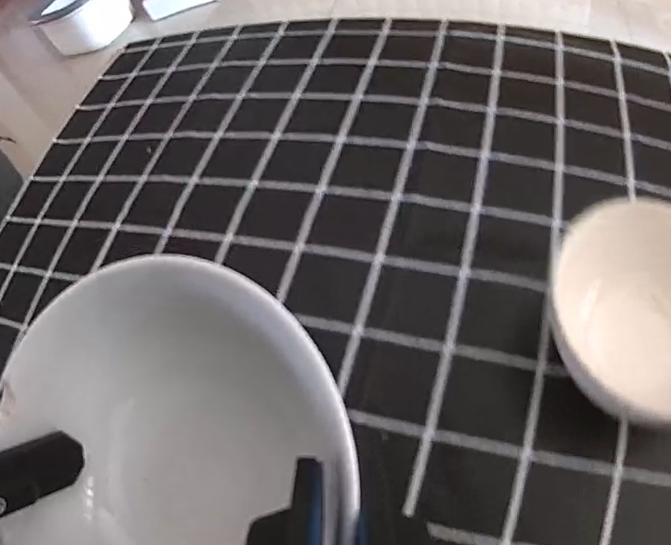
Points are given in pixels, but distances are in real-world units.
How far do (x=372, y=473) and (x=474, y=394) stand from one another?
154 millimetres

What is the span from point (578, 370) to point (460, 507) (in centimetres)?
8.8

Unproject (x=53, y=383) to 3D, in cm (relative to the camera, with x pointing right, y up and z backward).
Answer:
(-8.8, -3.2, -13.5)

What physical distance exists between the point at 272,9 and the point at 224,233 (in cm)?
118.4

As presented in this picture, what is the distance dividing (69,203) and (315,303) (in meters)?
0.249

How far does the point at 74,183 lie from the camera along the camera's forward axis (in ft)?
1.301

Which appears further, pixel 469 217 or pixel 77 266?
pixel 77 266

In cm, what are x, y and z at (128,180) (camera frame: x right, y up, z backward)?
(-16.6, 7.8, -37.9)

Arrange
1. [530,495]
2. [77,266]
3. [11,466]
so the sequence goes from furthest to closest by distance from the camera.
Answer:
[77,266] > [530,495] > [11,466]

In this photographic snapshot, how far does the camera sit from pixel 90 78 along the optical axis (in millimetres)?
1317

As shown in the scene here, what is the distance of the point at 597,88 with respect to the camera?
0.336 meters

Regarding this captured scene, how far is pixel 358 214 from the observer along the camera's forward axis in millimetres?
314

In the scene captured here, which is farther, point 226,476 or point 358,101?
point 358,101

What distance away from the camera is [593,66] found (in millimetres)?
349

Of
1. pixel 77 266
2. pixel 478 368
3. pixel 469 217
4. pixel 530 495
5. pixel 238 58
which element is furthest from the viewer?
pixel 238 58

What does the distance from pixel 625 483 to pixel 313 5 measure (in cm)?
134.3

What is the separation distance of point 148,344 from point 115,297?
0.018 metres

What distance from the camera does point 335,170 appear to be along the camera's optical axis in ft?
1.104

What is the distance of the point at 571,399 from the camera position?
0.231 meters

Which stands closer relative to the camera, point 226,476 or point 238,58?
point 226,476

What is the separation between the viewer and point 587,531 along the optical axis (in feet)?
0.644

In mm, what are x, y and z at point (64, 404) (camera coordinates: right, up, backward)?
(-86, -39, -138)

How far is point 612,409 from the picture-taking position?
188 mm
